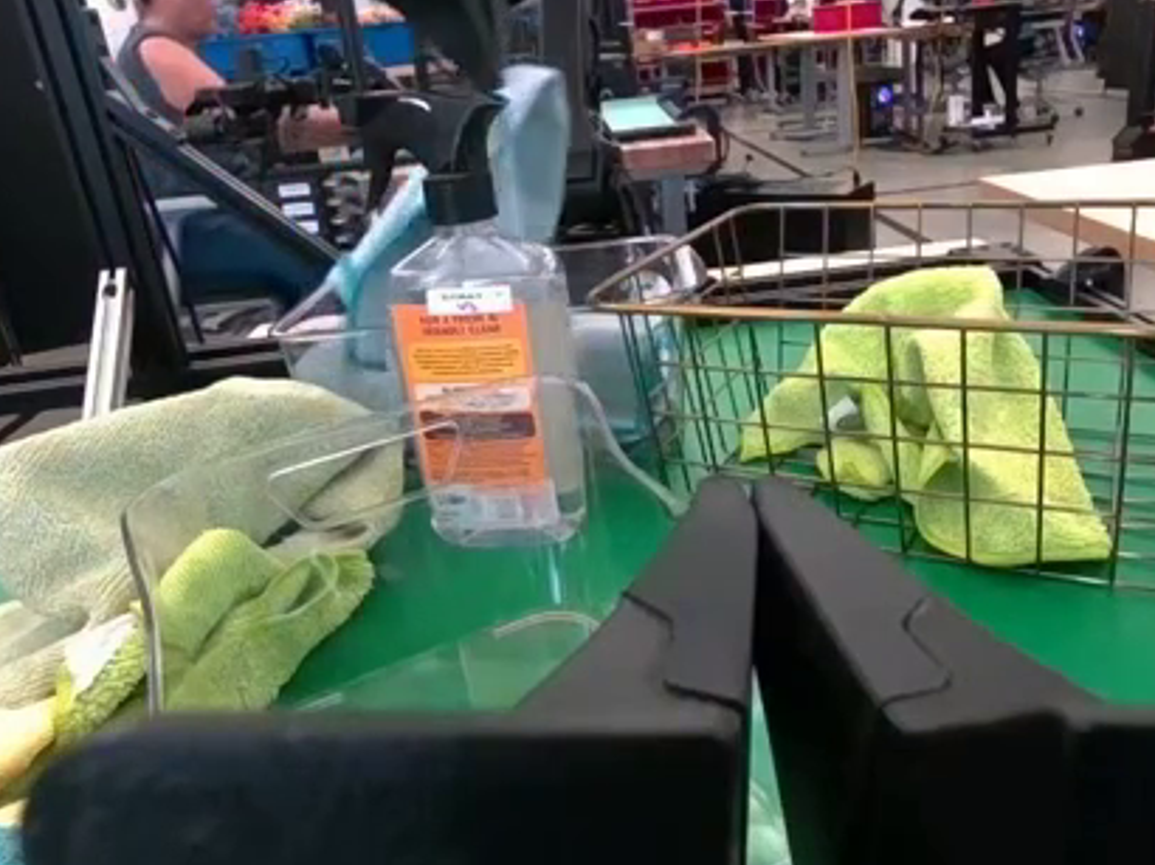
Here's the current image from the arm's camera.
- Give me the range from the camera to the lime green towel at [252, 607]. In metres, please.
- 0.35 metres
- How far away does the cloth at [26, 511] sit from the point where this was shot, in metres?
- 0.33 metres
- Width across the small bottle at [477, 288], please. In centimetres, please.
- 8 centimetres
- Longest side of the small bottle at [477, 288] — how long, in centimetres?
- 18 centimetres
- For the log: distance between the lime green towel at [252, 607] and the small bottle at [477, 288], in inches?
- 6 inches
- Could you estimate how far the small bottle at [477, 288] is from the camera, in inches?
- 16 inches
